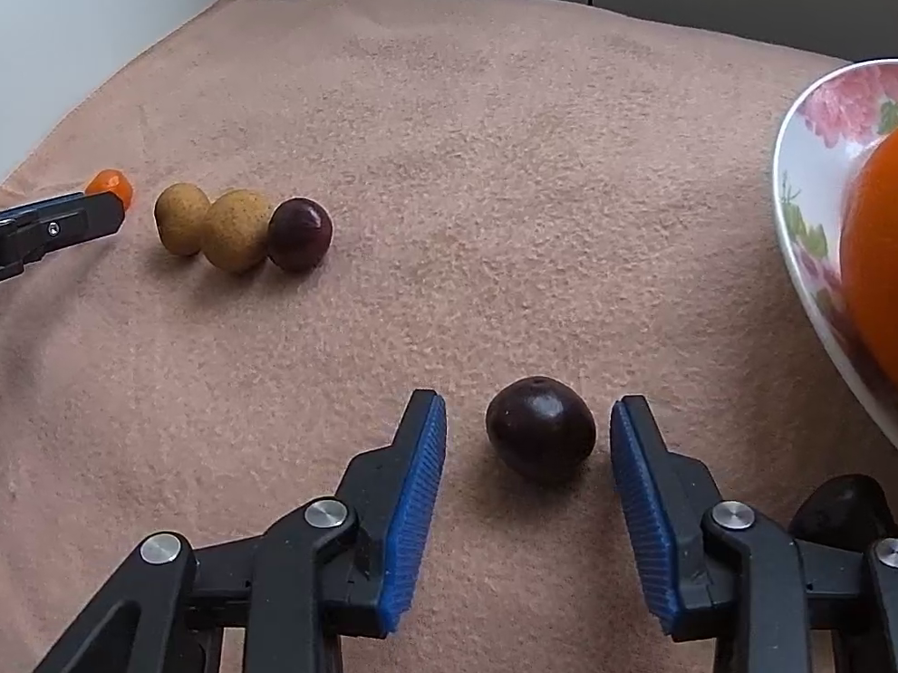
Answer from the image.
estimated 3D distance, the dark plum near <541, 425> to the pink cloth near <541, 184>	93 mm
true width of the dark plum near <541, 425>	24 mm
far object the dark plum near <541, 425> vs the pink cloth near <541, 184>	the pink cloth
